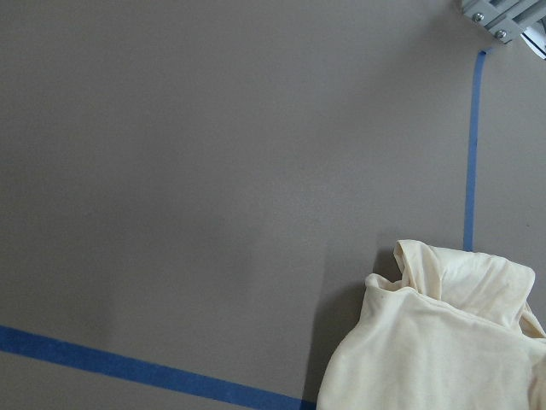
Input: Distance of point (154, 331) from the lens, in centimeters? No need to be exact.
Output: Seen from the camera, point (154, 331) lies at a depth of 20 cm.
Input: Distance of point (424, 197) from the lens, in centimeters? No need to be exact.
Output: Seen from the camera, point (424, 197) lies at a depth of 31 cm.
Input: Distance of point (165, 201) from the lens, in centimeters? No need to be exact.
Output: Seen from the camera, point (165, 201) lies at a depth of 22 cm.
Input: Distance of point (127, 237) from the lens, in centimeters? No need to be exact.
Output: Seen from the camera, point (127, 237) lies at a depth of 21 cm.
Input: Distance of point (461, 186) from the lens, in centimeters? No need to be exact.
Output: Seen from the camera, point (461, 186) lies at a depth of 33 cm.
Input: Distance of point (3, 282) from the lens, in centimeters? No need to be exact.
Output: Seen from the camera, point (3, 282) lies at a depth of 18 cm.
